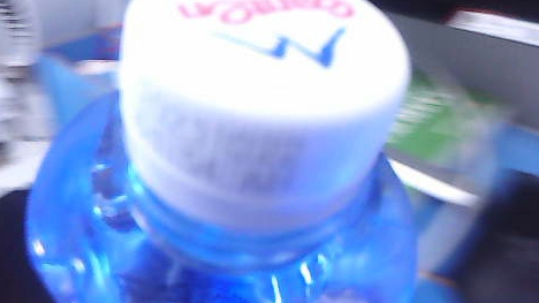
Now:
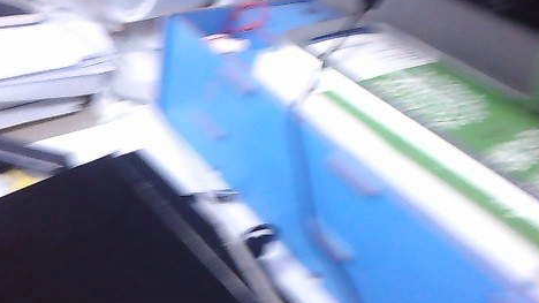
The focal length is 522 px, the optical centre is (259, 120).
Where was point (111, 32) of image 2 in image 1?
[8, 80]
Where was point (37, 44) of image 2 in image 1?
out of view
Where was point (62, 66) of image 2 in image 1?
out of view
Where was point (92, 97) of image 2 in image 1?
[1, 144]
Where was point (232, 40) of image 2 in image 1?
[99, 62]
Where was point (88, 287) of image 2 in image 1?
out of view
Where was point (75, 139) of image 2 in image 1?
out of view
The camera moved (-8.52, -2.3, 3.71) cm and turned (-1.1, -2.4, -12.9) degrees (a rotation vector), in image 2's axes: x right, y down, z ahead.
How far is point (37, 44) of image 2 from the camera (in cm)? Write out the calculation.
In image 1: out of view, so can't triangulate
Estimated depth: about 56.4 cm
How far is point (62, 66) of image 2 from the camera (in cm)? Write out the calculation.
In image 1: out of view, so can't triangulate
Estimated depth: about 54.7 cm
